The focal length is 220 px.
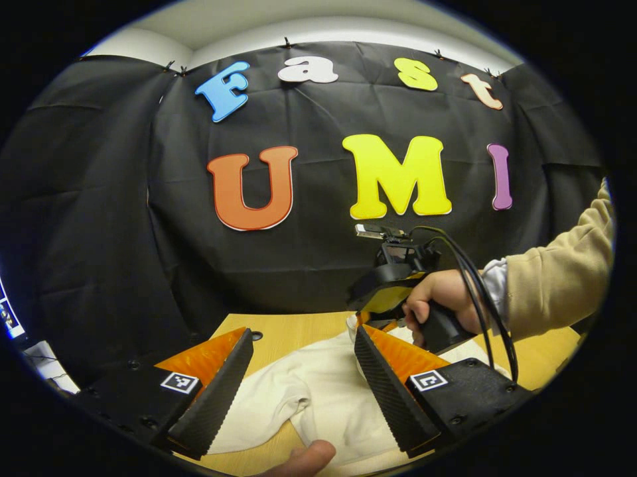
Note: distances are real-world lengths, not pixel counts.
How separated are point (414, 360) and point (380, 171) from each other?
1.886 feet

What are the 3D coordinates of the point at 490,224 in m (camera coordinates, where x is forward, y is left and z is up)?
(0.569, -0.609, 0.061)

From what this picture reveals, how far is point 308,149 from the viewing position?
587 mm

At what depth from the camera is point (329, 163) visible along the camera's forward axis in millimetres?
583

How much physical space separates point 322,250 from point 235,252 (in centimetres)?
28.3

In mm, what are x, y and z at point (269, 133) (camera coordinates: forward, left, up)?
(591, 153, 384)

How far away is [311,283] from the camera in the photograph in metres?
0.651

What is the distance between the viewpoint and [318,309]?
2.199 feet

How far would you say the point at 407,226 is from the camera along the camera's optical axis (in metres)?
0.586

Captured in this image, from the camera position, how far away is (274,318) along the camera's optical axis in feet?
2.116

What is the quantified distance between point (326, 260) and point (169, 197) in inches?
22.96

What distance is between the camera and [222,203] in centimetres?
62.3

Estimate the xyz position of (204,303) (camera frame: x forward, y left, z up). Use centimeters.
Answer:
(69.5, 43.7, -28.2)

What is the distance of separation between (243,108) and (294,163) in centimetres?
32.2

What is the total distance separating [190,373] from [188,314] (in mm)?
813

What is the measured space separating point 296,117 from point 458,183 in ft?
1.853

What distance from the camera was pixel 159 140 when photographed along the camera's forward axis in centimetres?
53.9

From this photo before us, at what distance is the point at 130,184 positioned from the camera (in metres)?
0.493
